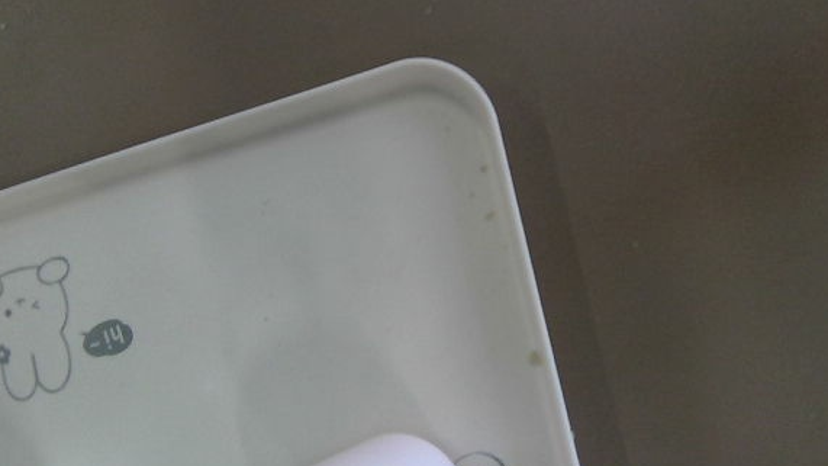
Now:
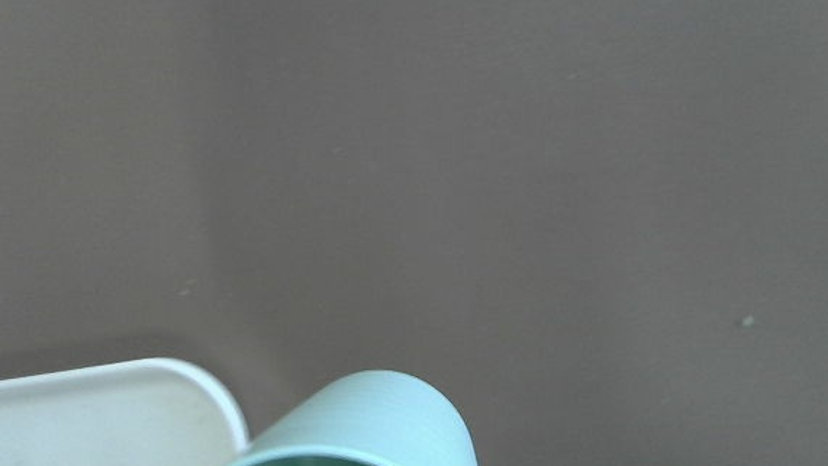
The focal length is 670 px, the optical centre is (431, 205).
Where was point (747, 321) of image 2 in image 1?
out of view
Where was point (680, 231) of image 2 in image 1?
out of view
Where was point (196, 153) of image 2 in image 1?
out of view
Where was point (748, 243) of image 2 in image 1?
out of view
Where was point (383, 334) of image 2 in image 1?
[629, 19]
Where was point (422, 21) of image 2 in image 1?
out of view
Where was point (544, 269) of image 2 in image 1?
out of view
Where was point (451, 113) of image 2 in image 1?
out of view
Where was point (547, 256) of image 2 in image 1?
out of view
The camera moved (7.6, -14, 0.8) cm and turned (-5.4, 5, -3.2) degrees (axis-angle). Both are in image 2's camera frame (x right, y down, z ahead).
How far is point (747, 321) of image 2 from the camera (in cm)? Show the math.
Same point in image 1: out of view, so can't triangulate
Estimated depth: about 22.6 cm
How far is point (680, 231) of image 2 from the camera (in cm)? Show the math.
Same point in image 1: out of view, so can't triangulate
Estimated depth: about 22.9 cm
